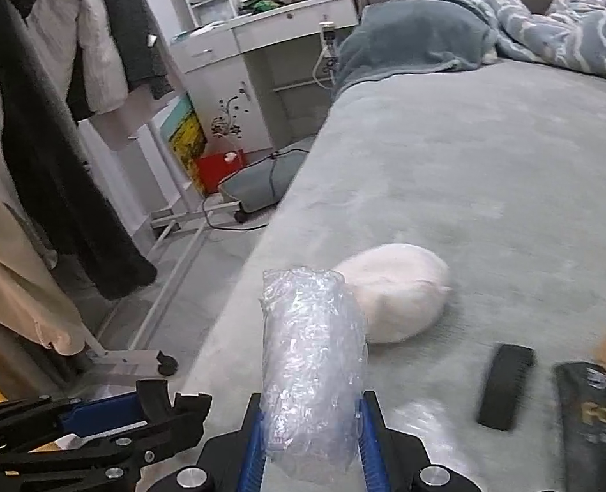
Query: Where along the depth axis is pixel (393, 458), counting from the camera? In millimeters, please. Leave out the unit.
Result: 78
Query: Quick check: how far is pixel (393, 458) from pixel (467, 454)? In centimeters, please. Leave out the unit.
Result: 9.9
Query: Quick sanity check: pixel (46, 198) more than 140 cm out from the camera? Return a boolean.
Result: False
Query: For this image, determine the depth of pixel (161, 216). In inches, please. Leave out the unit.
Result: 56.4
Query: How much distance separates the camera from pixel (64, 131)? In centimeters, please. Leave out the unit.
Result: 53.3
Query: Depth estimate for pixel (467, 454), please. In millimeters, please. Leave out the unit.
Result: 148
